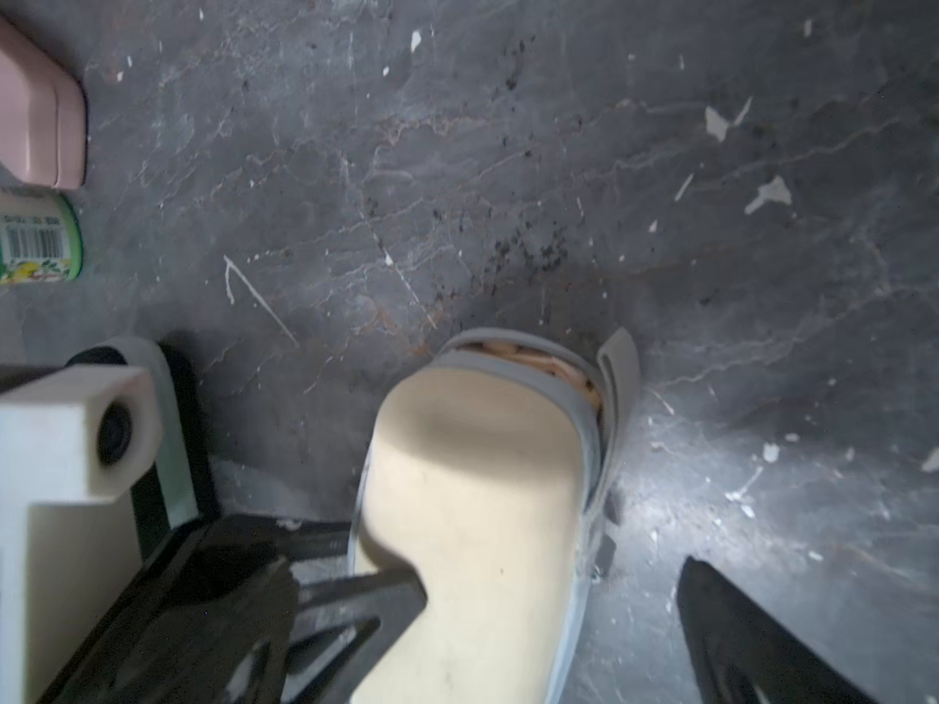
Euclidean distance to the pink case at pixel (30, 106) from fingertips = 0.359 metres
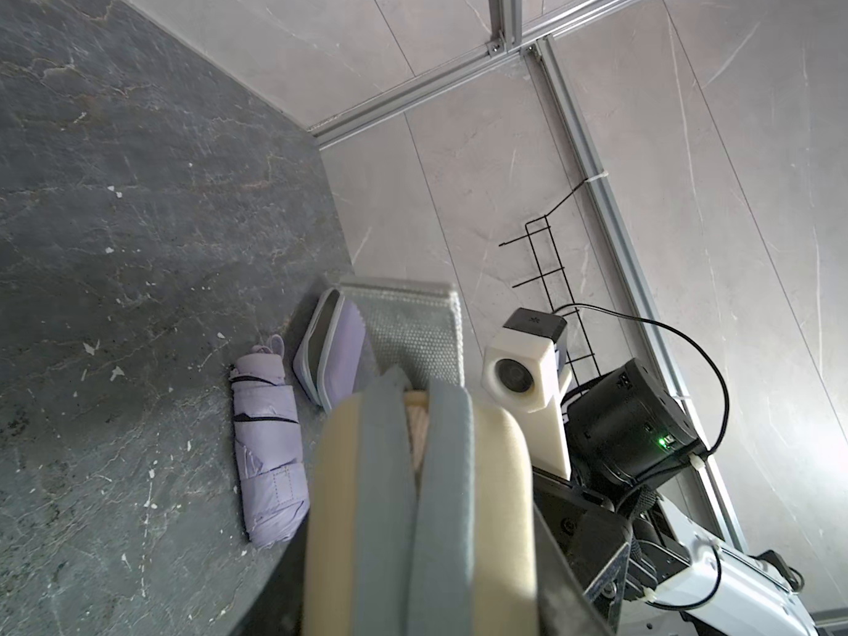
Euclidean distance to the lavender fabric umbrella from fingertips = 0.332 metres
